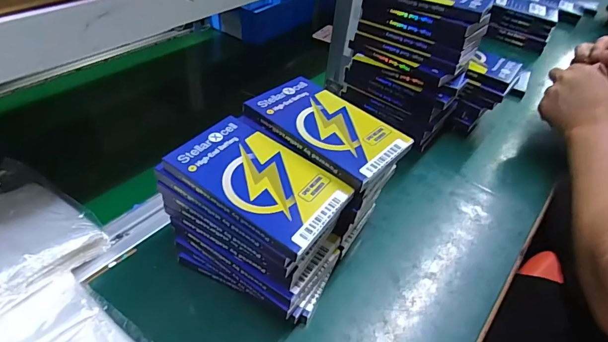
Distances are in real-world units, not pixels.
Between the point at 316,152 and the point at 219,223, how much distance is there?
96mm

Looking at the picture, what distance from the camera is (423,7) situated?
44.7cm

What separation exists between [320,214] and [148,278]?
18.6 cm

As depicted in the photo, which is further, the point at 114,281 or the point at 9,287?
the point at 114,281

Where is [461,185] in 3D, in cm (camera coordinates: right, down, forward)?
(19.4, 1.7, 48.6)

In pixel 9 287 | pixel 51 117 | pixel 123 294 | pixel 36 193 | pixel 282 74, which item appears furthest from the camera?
pixel 282 74

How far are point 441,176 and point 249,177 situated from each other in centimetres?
28.9

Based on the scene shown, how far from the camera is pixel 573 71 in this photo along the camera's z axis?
19.42 inches

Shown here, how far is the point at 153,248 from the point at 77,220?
7.3 cm

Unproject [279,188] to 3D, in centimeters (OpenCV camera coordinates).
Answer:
(-1.8, 1.3, 30.1)

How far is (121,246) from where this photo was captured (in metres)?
0.390

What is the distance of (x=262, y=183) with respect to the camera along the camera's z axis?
0.302 meters

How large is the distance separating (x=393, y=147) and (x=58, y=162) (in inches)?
22.54

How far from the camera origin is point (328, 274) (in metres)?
0.369

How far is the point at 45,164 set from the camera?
0.639m

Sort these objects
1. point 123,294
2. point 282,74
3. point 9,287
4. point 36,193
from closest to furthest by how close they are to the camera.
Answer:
point 9,287, point 123,294, point 36,193, point 282,74

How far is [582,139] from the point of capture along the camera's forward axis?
1.534 ft

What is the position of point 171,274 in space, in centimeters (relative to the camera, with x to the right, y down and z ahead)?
(-12.5, 9.7, 37.0)

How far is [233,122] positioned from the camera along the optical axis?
0.349 meters

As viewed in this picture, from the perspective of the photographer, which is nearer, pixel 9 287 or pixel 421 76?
pixel 9 287

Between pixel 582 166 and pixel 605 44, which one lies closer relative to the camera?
pixel 582 166

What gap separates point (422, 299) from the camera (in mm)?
371

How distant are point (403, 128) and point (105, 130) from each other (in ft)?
1.696
